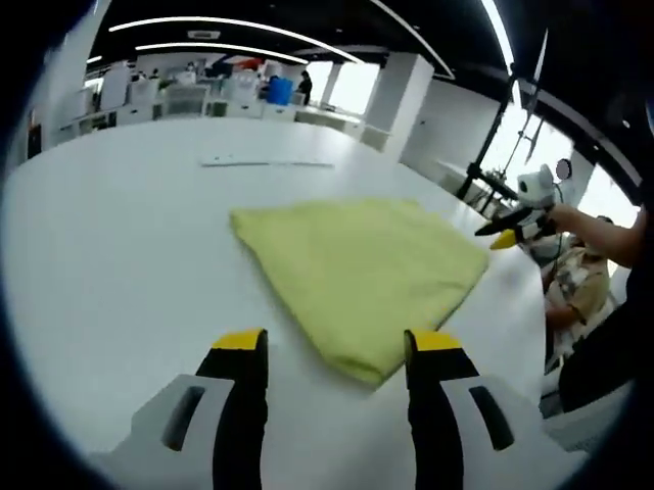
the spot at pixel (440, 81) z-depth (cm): 336
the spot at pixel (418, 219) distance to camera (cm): 35
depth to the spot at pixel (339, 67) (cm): 447
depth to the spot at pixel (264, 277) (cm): 17
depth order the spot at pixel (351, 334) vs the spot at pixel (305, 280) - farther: spot at pixel (305, 280)
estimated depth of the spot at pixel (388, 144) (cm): 378
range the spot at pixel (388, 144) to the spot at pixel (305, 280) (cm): 420
